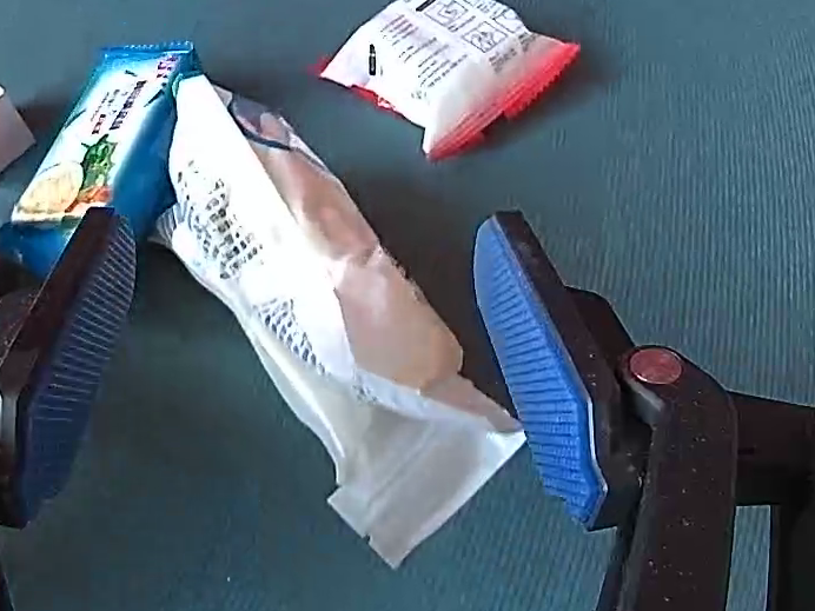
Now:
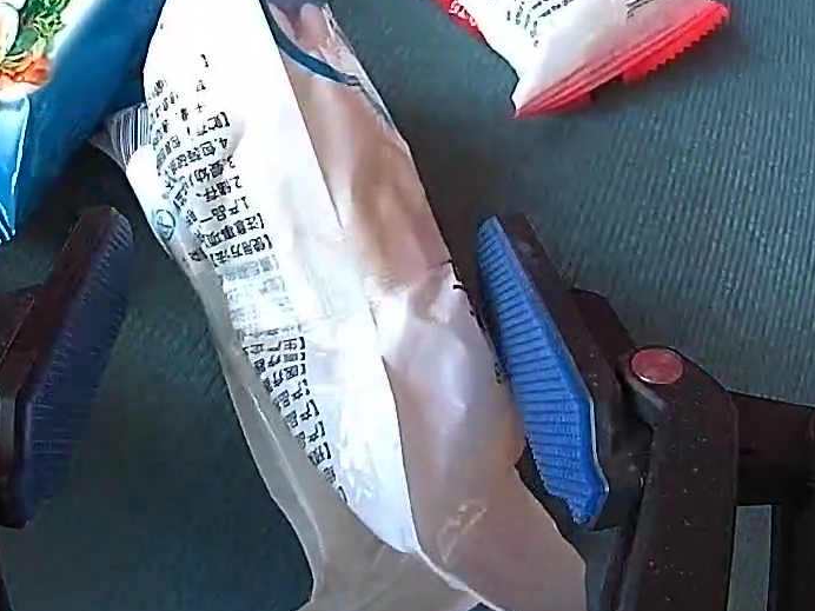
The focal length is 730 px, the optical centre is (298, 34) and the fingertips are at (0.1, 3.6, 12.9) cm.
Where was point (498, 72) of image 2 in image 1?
[411, 133]
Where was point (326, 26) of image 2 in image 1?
[280, 124]
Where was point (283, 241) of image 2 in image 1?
[269, 246]
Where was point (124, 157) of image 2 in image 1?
[169, 238]
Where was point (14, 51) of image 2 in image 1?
[84, 186]
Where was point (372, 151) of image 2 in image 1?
[316, 187]
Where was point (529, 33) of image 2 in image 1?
[426, 102]
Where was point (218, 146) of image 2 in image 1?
[220, 199]
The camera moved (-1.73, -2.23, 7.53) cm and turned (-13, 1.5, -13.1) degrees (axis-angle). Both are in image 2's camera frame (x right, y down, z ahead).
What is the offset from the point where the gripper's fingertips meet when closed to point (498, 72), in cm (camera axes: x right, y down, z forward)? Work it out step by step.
Match in image 1: (411, 133)
Lens distortion: small
Without the rotation = (411, 133) rotated by (13, -1.5, 13.1) degrees = (384, -11)
Shift in x = 384 - 498 = -114 px
Pixels from centre = 384 - 298 = 86 px
Depth = (focal length * move right - pixels from centre * move ahead) / shift = (730 * (-1.73) - 86 * 7.53) / (-114) = (-1262.9 - 647.58) / (-114) = -1910.48 / (-114) = 16.8 cm
Right of the camera = (x - centre x) * depth / focal length = (498 - 298) * 16.8 / 730 = 4.6 cm
Down from the camera = (y - centre y) * depth / focal length = (72 - 34) * 16.8 / 730 = 0.9 cm
From the fingertips = (right, down, depth) - fingertips = (4.6, 0.9, 16.8) - (0.1, 3.6, 12.9) = (4.5, -2.7, 3.9) cm
Is that point where the fingertips would close? no
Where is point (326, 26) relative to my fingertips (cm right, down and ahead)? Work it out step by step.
Match in image 1: (280, 124)
Lens distortion: small
Without the rotation = (280, 124) rotated by (13, -1.5, 13.1) degrees = (260, -50)
Shift in y = -50 - 26 = -76 px
Pixels from centre = -50 - 34 = -84 px
Depth = (focal length * move down - pixels from centre * move ahead) / shift = (730 * (-2.23) - (-84) * 7.53) / (-76) = (-1627.9 - (-632.52)) / (-76) = -995.38 / (-76) = 13.1 cm
Right of the camera = (x - centre x) * depth / focal length = (326 - 298) * 13.1 / 730 = 0.5 cm
Down from the camera = (y - centre y) * depth / focal length = (26 - 34) * 13.1 / 730 = -0.1 cm
From the fingertips = (right, down, depth) - fingertips = (0.5, -0.1, 13.1) - (0.1, 3.6, 12.9) = (0.4, -3.7, 0.2) cm
Is that point where the fingertips would close? no
